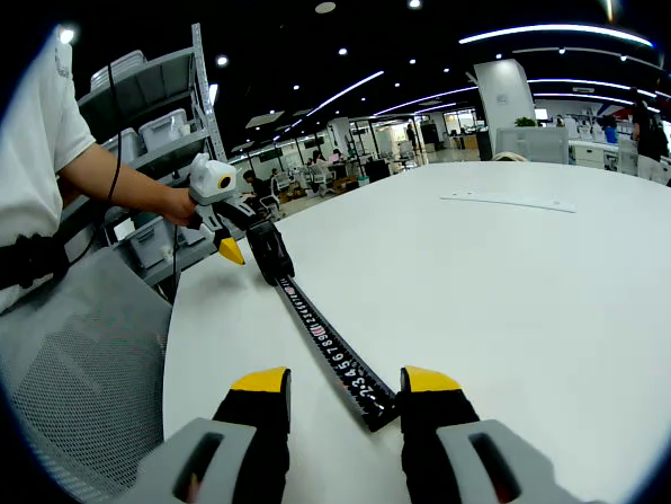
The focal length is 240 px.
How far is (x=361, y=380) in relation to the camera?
0.134 m

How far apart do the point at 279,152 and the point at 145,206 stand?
565.4 centimetres

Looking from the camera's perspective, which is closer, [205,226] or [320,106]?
[205,226]

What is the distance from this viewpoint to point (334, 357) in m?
0.161

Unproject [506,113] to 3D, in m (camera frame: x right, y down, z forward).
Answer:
(3.347, -2.823, 3.251)

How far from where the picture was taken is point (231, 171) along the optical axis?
36.1cm

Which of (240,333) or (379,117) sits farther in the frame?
(379,117)

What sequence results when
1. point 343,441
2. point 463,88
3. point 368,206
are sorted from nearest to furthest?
point 343,441
point 368,206
point 463,88

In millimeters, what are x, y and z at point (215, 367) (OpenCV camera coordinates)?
(-122, 114, 198)

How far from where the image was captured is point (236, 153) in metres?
5.189

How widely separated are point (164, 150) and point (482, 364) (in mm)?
1260

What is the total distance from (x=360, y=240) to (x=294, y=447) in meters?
0.319

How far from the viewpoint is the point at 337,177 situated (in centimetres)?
480.0

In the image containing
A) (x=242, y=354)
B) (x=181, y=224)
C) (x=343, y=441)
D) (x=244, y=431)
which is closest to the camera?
(x=244, y=431)

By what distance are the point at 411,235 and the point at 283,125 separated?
599.4 centimetres

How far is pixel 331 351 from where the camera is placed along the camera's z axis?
0.169m

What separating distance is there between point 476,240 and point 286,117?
608.0 cm

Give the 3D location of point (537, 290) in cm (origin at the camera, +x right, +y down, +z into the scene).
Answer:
(18.0, 3.3, 15.5)

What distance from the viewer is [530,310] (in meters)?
0.141

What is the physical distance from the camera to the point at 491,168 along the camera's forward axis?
0.675 meters

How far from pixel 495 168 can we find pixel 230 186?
807mm

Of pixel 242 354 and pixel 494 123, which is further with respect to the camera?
pixel 494 123

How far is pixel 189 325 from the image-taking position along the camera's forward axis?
292 mm
